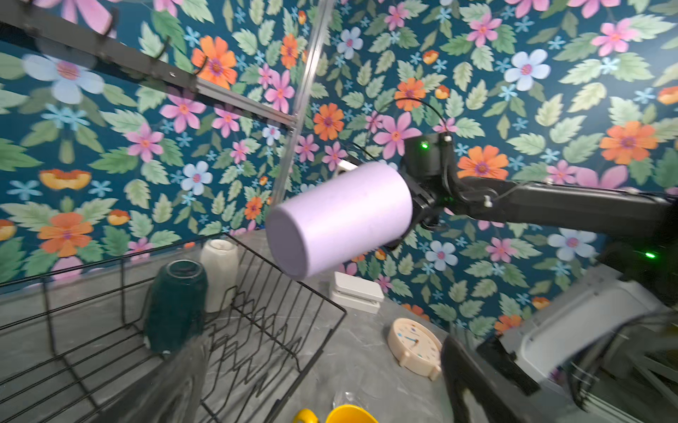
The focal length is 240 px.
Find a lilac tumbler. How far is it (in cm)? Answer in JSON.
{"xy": [344, 218], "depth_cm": 19.7}
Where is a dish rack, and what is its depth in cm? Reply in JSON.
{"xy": [74, 351], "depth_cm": 33.9}
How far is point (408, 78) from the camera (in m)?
0.715
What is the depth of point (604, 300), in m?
0.329
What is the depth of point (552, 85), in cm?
57.6
